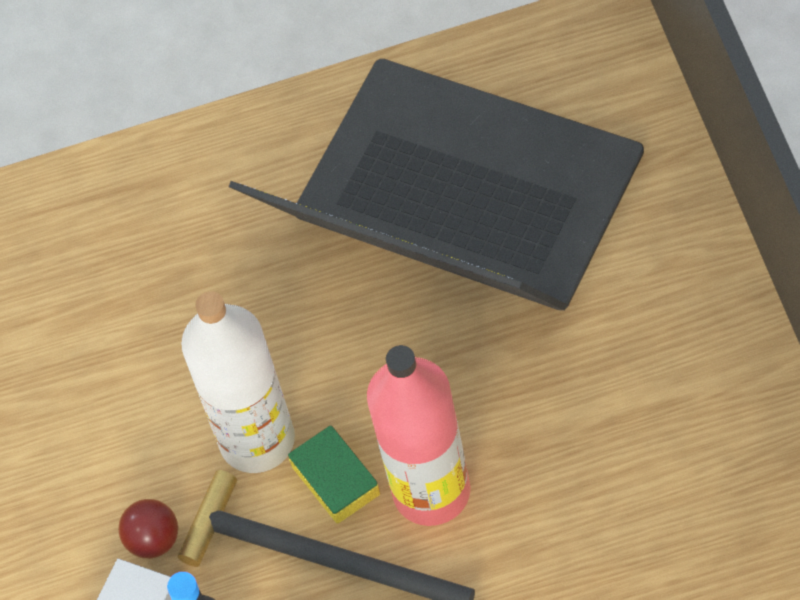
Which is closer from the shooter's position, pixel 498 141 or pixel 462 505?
pixel 462 505

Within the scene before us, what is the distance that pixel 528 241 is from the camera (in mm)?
3156

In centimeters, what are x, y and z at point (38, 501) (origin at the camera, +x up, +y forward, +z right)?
(-23.0, 307.2, -41.2)

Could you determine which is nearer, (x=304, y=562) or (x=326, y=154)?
(x=304, y=562)

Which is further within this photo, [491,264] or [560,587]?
[491,264]

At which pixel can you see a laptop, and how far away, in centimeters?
(467, 183), 320.4 centimeters

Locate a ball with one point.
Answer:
(148,528)

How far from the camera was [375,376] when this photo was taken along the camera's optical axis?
2821mm

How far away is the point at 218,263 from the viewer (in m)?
3.20

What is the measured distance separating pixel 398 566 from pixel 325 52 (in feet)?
4.89

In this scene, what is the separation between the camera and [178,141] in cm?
329.7

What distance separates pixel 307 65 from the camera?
4.27 meters

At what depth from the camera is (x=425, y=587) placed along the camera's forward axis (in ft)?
9.64

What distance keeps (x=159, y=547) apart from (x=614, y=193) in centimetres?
68.3

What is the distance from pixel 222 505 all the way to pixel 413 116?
0.56 meters

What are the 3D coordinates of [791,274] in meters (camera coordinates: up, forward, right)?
(0.028, 2.982, 0.433)

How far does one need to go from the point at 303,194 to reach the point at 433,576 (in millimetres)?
531

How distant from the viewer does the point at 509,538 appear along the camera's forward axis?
298.3 centimetres

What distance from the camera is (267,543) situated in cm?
299.1
